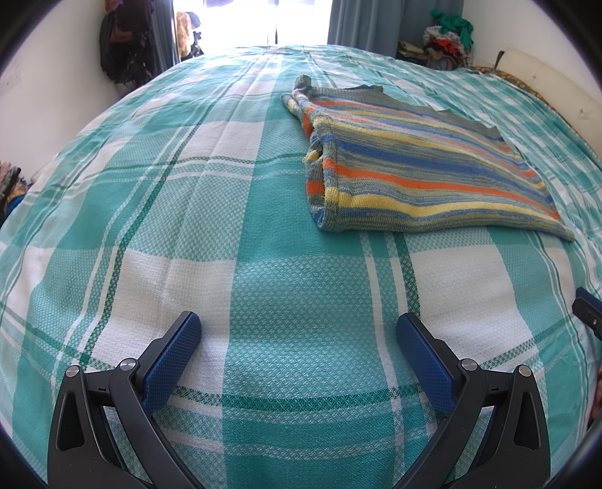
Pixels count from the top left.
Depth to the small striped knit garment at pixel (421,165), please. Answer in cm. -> 15.6 centimeters
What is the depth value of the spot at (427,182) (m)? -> 0.147 meters
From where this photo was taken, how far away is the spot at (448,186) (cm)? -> 14.7 centimeters
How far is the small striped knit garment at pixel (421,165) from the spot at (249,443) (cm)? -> 20.2 centimeters
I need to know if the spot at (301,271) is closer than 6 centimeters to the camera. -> No
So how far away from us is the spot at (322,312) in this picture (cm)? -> 9.7 centimeters
